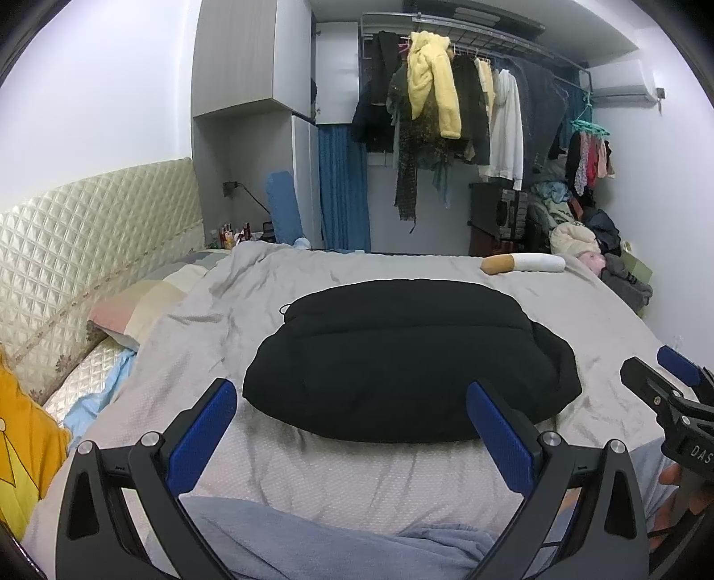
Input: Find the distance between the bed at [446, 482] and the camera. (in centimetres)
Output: 31.7 centimetres
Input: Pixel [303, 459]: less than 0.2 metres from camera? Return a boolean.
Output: false
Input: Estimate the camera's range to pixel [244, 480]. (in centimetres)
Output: 30.8 centimetres
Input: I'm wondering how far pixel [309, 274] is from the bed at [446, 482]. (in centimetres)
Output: 79.4 centimetres
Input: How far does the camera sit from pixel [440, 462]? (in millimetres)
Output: 347 millimetres
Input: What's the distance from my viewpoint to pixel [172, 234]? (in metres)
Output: 1.015 metres
